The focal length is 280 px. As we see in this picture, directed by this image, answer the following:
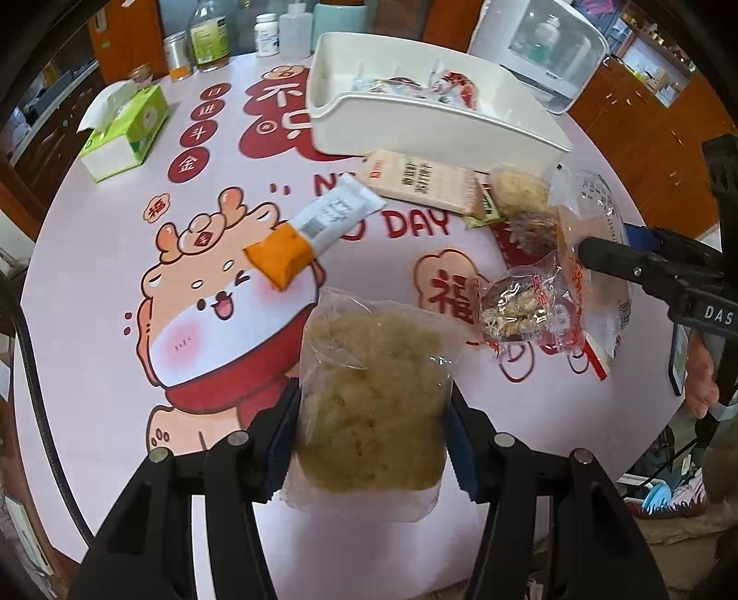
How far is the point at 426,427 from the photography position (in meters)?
0.095

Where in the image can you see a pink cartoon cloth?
(115, 276)

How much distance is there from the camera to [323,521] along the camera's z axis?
168mm

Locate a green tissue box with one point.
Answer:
[124, 134]

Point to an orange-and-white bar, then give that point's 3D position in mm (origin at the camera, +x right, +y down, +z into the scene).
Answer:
[313,230], at (-43, -66, 219)

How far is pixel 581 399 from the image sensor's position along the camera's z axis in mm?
227

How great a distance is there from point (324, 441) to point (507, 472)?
0.061 m

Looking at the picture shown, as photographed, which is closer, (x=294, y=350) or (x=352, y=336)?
(x=352, y=336)

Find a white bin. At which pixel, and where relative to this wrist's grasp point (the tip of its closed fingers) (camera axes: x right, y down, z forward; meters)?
(433, 134), offset (0.069, -0.218, 0.114)

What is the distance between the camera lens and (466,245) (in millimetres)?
261

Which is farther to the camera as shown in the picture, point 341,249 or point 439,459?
point 341,249

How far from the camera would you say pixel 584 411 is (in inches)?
8.81

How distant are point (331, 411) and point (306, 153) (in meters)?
0.280

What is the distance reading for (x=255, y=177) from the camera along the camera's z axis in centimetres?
25.4

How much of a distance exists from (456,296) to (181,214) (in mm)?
279

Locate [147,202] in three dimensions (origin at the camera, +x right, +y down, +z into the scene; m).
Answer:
(-0.246, -0.124, 0.229)

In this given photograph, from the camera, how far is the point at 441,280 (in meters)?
0.244

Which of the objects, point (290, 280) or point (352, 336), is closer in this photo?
point (352, 336)

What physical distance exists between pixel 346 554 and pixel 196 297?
24.1cm

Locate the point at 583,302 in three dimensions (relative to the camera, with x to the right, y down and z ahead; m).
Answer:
(0.129, -0.006, 0.134)

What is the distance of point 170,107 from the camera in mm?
290

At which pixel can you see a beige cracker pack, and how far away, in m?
(419,180), 0.252 m
